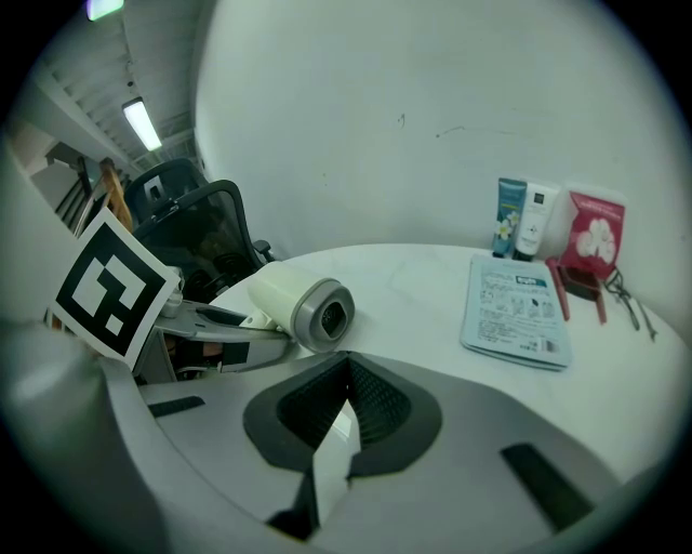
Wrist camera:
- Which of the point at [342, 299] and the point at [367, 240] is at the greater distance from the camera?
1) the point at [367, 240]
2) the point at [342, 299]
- 1
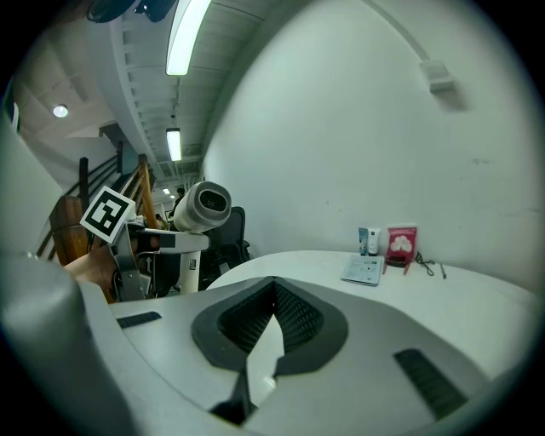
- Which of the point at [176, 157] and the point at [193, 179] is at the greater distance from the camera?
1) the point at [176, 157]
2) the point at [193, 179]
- 2
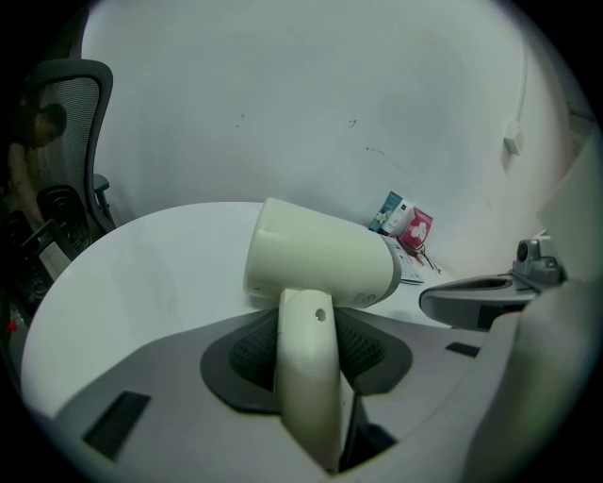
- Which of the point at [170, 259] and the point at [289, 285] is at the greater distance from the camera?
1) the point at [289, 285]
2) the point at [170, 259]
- 2
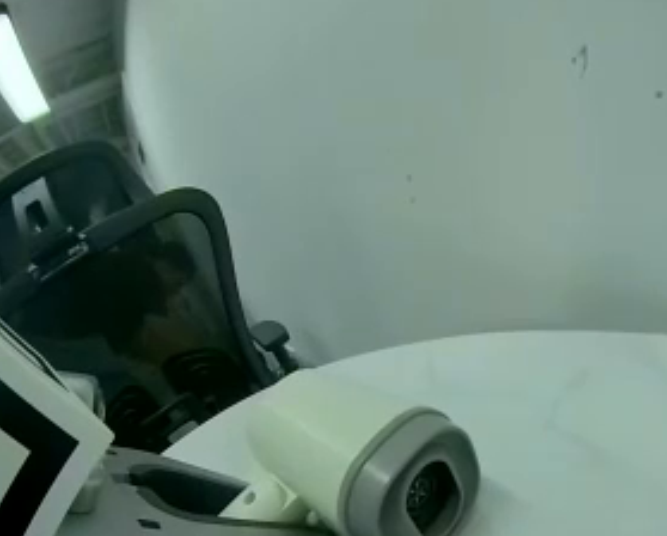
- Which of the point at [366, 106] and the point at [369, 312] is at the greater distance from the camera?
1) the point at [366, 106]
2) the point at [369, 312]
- 2
